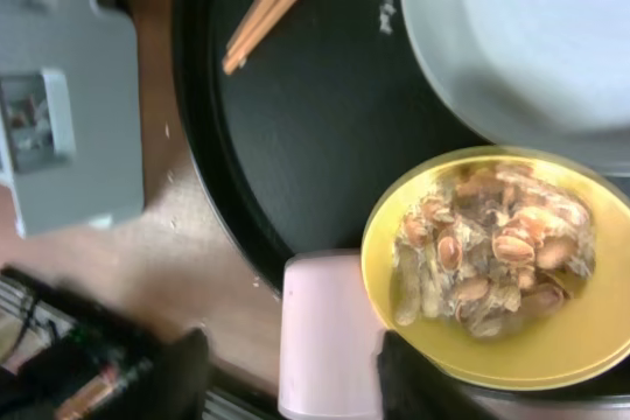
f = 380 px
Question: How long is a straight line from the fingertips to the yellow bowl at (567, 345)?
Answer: 169 mm.

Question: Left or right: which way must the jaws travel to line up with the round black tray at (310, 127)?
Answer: Right.

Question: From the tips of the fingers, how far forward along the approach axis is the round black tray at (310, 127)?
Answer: 168 mm.

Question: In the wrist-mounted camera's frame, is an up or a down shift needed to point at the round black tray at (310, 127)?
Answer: Up.

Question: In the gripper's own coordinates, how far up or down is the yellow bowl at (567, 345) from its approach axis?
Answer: 68 mm down.

